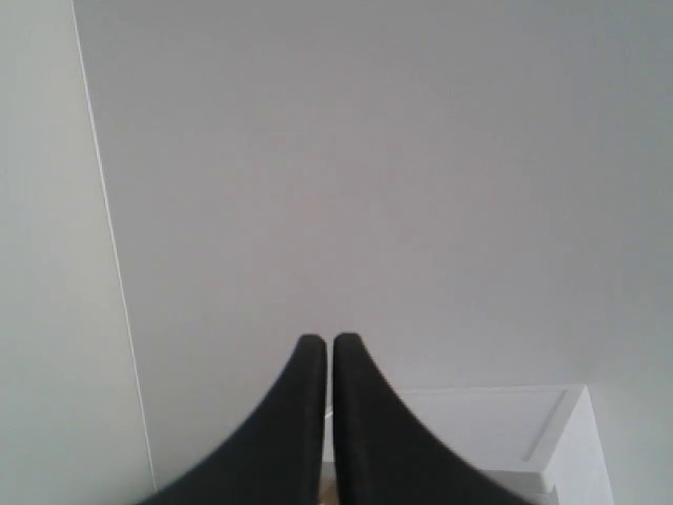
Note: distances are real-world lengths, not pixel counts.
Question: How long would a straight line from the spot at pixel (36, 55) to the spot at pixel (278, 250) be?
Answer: 0.602 metres

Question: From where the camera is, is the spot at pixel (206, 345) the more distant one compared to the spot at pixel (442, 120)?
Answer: yes

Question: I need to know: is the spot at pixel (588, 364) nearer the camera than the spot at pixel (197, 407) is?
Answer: yes

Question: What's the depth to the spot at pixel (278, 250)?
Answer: 0.865 metres

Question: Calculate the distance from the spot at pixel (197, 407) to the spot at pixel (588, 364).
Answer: 0.719 metres

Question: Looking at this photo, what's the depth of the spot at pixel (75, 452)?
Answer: 0.987 metres

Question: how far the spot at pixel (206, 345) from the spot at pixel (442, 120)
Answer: 0.606 metres

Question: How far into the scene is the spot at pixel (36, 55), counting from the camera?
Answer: 0.982 metres

